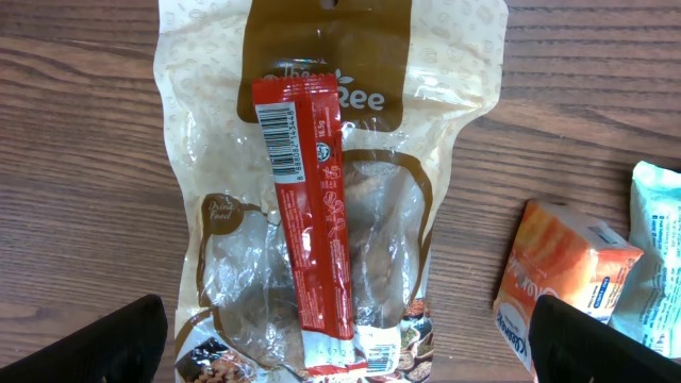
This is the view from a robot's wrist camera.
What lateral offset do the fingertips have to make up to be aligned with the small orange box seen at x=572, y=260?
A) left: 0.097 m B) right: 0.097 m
B
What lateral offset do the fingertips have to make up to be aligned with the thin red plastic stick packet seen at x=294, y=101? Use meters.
Left: 0.018 m.
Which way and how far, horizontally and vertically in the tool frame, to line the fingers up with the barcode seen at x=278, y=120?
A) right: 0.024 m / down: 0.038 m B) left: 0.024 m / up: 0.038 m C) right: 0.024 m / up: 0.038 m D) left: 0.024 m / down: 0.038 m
B
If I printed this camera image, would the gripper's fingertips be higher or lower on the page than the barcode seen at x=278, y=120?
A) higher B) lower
B
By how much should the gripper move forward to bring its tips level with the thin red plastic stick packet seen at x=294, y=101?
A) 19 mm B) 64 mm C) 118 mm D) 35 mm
B
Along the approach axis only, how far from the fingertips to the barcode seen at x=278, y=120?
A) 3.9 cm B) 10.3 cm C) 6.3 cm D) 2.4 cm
C
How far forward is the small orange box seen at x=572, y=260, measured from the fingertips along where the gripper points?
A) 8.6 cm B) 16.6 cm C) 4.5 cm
C
